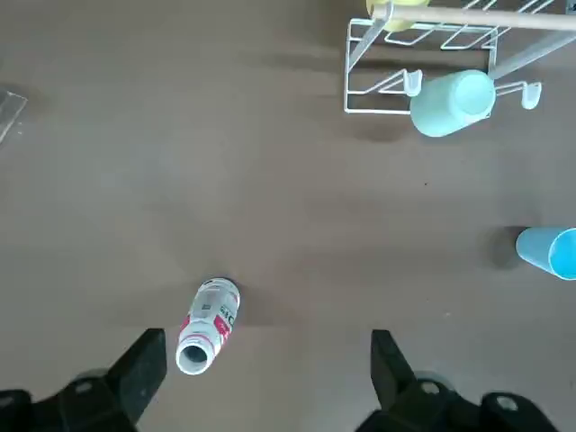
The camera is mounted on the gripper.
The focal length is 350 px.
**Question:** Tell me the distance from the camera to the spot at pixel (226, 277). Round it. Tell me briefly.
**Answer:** The spot at pixel (226, 277) sits about 55cm away.

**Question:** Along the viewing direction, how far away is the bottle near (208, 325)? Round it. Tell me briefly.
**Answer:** It's roughly 40cm from the lens.

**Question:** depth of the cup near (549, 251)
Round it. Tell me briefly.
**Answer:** Its depth is about 50cm.

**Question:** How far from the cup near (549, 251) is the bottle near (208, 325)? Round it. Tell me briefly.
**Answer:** Straight line: 48cm.

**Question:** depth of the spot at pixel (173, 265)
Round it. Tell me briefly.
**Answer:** 55cm.

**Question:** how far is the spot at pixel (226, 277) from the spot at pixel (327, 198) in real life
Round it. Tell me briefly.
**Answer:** Around 20cm.

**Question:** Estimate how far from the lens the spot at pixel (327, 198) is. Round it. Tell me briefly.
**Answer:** It's 55cm away.

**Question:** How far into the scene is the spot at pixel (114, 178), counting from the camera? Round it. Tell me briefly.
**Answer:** Estimated at 52cm.

